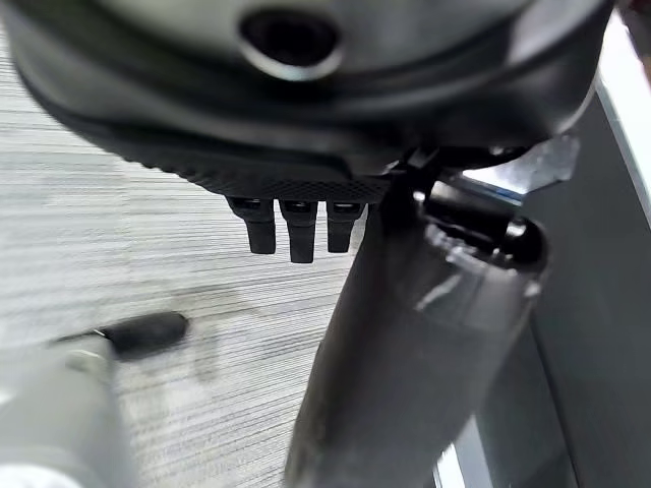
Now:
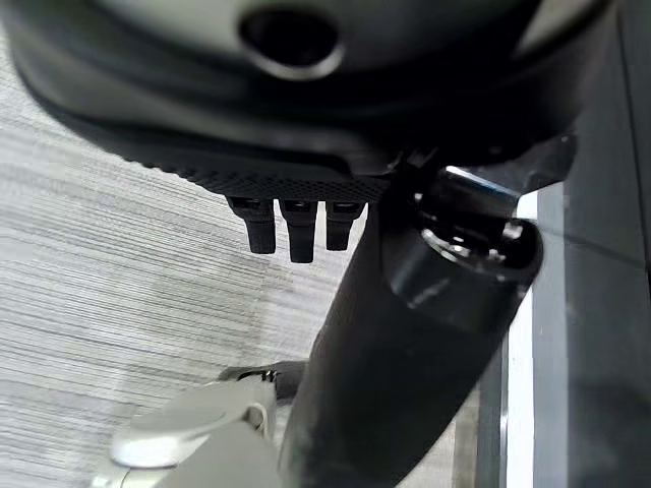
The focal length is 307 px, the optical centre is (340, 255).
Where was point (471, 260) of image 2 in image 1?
on the gripper
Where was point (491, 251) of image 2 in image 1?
on the gripper
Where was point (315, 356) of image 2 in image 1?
on the gripper
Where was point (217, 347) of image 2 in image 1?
[123, 268]
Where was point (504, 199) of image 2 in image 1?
on the gripper
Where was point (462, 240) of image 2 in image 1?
on the gripper
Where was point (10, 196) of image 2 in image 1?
out of view
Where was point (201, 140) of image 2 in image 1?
on the gripper
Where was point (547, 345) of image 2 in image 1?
hidden
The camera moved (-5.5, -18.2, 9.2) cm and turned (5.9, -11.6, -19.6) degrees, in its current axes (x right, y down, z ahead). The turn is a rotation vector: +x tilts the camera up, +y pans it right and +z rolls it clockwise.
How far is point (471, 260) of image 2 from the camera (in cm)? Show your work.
Match in image 1: it moves with the camera, so can't triangulate
Estimated depth ≈ 6.1 cm
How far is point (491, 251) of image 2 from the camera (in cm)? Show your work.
Match in image 1: it moves with the camera, so can't triangulate
Estimated depth ≈ 6.3 cm
